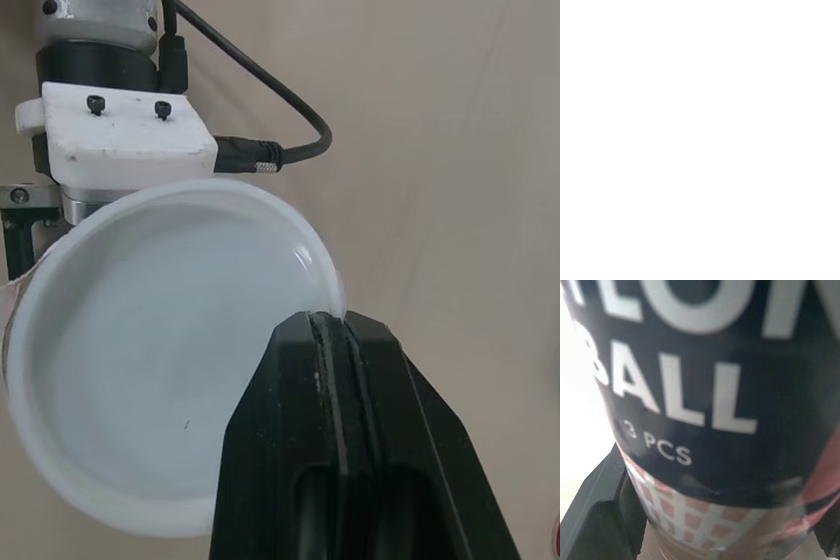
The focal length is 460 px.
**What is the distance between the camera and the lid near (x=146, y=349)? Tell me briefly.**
Estimated at 10.3 centimetres.

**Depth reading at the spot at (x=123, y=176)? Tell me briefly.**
Looks like 14.2 centimetres.

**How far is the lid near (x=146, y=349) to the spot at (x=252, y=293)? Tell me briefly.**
2.7 centimetres

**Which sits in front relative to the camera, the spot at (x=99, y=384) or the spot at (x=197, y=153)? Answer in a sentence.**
That's the spot at (x=99, y=384).

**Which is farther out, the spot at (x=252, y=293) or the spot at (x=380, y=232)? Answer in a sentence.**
The spot at (x=380, y=232) is the farther one.

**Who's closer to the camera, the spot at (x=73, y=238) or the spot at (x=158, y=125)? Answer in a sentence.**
The spot at (x=73, y=238) is in front.

